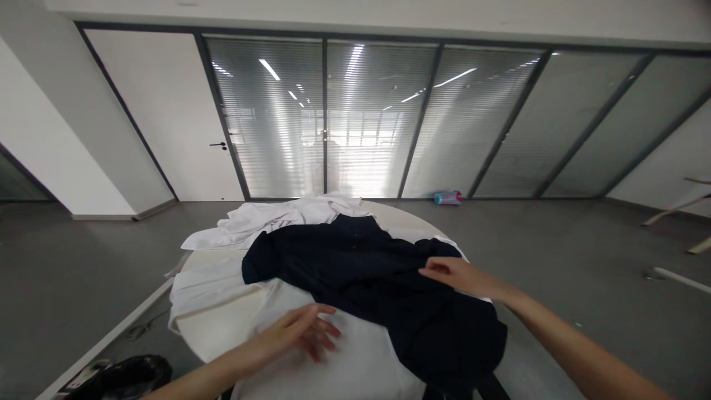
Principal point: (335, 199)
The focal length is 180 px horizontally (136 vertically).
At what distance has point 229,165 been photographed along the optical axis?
7.029ft

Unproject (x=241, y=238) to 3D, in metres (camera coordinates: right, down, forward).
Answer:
(-0.297, 0.163, 0.558)

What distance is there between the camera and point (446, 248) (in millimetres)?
499

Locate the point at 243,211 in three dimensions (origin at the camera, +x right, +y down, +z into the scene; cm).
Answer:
(-34.7, 5.6, 67.1)

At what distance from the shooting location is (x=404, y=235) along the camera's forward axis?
578 mm

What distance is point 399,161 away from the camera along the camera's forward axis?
7.642 feet

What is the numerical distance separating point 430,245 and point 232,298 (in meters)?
0.523

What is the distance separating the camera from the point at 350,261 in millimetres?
425

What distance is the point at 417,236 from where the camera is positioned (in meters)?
0.571

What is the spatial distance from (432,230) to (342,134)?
5.728 m

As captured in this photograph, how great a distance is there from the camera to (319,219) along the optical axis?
614 mm

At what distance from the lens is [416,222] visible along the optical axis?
2.220ft

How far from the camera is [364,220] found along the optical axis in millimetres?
629

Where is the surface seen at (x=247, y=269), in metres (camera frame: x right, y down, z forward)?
(-0.214, 0.225, 0.428)
